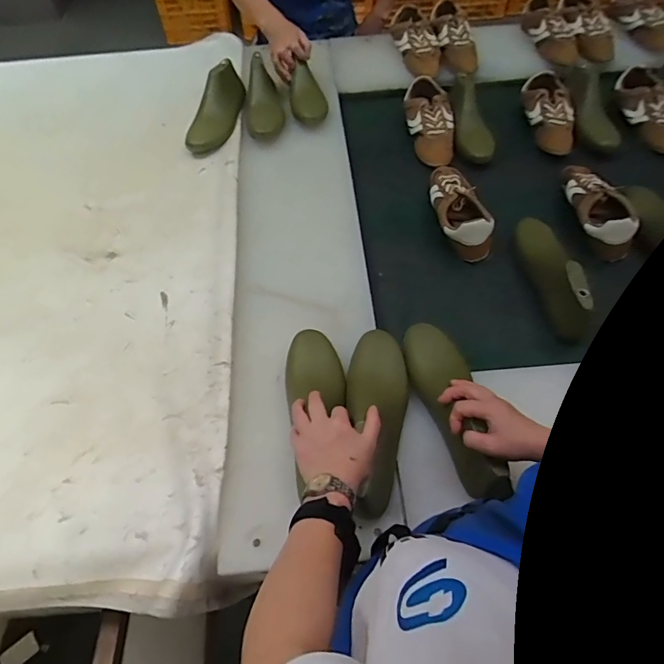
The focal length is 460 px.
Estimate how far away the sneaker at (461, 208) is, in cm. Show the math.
Edge pixels: (432, 171), (487, 256)
Real span parallel to the image plane ~ 20.5 cm
Span in the image = sqrt((487 - 432)**2 + (256 - 171)**2) = 101 px
Distance = focal length * real span / span in the image = 460 * 20.5 / 101 = 93.4 cm
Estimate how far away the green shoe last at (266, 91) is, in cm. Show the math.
Edge pixels: (260, 52), (266, 140)
Real span parallel to the image plane ~ 20.0 cm
Span in the image = sqrt((266 - 260)**2 + (140 - 52)**2) = 88 px
Distance = focal length * real span / span in the image = 460 * 20.0 / 88 = 104.5 cm
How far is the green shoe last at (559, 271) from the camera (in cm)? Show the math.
Edge pixels: (527, 217), (584, 336)
Real span parallel to the image plane ~ 23.7 cm
Span in the image = sqrt((584 - 527)**2 + (336 - 217)**2) = 132 px
Distance = focal length * real span / span in the image = 460 * 23.7 / 132 = 82.6 cm
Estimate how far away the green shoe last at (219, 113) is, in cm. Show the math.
Edge pixels: (230, 60), (195, 156)
Real span parallel to the image plane ~ 23.2 cm
Span in the image = sqrt((230 - 195)**2 + (156 - 60)**2) = 102 px
Distance = focal length * real span / span in the image = 460 * 23.2 / 102 = 104.6 cm
